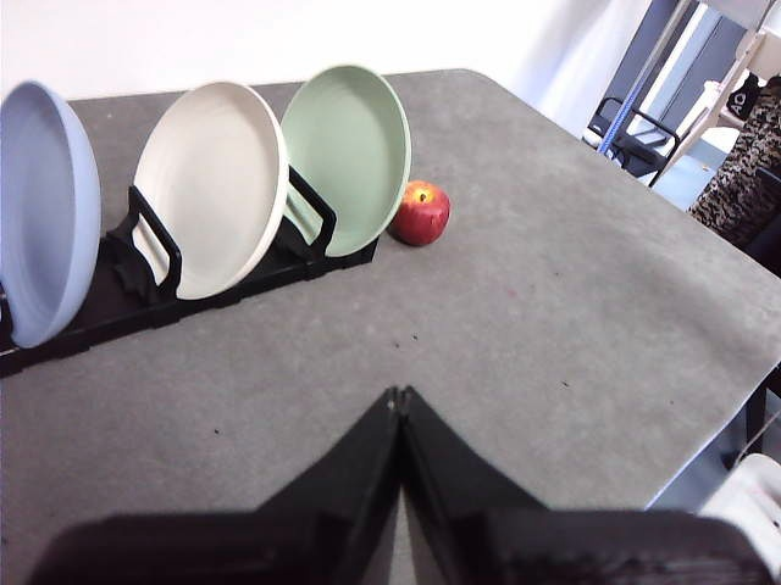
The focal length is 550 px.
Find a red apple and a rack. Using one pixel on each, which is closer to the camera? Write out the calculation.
Red apple: pixel (419, 222), depth ≈ 64.5 cm
Rack: pixel (126, 304), depth ≈ 49.9 cm
Compare the depths: 49.9 < 64.5
Closer: rack
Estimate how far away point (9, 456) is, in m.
0.39
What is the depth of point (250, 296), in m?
0.55
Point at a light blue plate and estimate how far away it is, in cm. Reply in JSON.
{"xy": [50, 195], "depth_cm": 43.9}
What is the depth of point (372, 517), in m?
0.09
